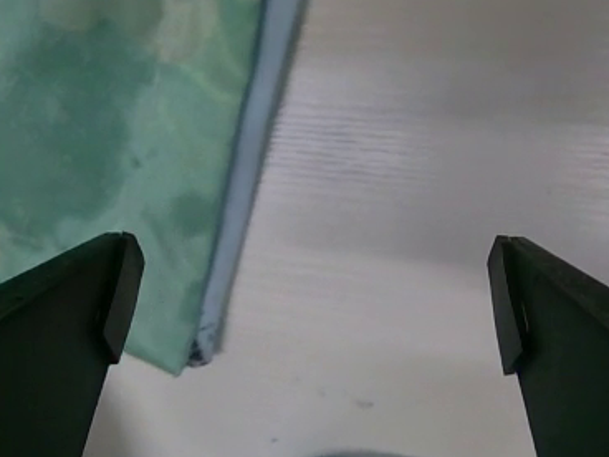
Along the viewing axis, the spot at (444, 341) lies beyond the spot at (86, 416) by 3 inches.
Along the viewing axis, the spot at (484, 174) lies beyond the spot at (53, 408) by 2 inches.
Along the viewing axis, the spot at (60, 222) lies beyond the spot at (492, 191) by 2 inches.
From the lens, the spot at (550, 189) is about 7 inches away.
